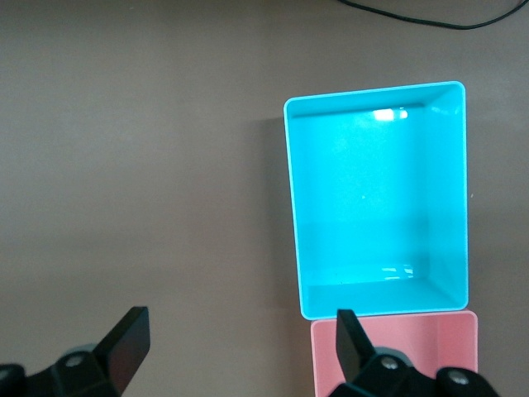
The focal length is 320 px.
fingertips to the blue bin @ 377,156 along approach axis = 15.1 inches
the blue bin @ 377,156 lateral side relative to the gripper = right
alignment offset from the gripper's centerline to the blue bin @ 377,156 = right 7.9 inches, up 3.5 inches
